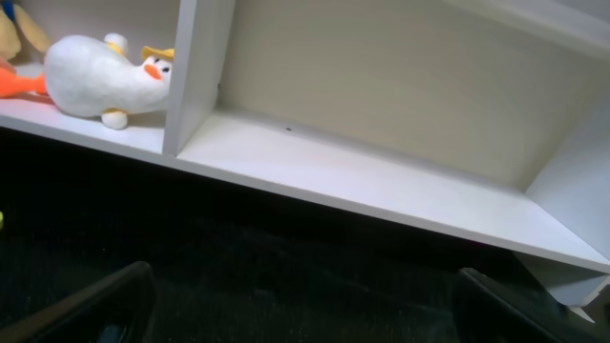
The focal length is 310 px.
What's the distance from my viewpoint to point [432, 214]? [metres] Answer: 0.359 m
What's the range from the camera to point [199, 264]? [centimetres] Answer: 31.8 cm
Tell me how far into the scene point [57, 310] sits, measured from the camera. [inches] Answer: 2.6 in
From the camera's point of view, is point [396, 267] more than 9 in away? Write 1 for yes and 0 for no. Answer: 1
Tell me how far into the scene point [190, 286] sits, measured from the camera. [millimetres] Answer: 291 mm
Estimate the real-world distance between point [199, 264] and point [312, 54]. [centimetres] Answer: 33.3 cm
